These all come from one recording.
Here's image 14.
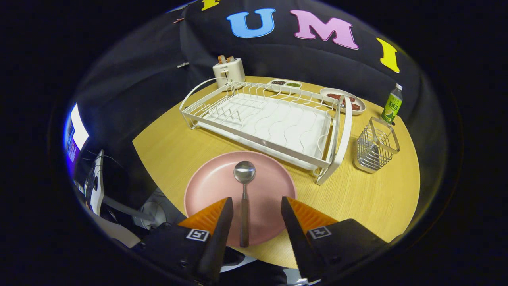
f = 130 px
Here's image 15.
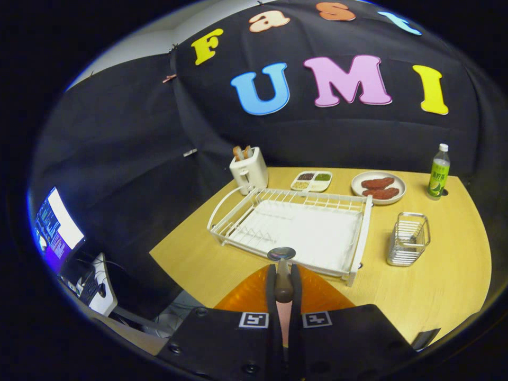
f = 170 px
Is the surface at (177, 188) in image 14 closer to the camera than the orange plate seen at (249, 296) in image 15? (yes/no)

no

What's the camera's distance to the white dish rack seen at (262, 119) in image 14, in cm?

about 36.5 cm

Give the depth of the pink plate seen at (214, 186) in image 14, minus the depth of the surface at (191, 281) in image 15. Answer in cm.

-18.1 cm

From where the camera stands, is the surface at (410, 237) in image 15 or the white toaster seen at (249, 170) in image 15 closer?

the surface at (410, 237) in image 15

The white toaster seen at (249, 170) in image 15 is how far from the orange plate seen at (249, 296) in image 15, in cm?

about 60.4 cm

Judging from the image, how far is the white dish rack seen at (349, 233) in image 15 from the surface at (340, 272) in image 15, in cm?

about 16.9 cm

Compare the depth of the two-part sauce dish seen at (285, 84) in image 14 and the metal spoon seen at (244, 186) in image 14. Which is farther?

the two-part sauce dish

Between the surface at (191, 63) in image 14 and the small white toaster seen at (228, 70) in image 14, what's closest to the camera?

the small white toaster seen at (228, 70) in image 14

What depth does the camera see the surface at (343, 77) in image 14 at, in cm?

about 48.6 cm

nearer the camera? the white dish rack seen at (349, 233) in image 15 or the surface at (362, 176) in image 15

the white dish rack seen at (349, 233) in image 15

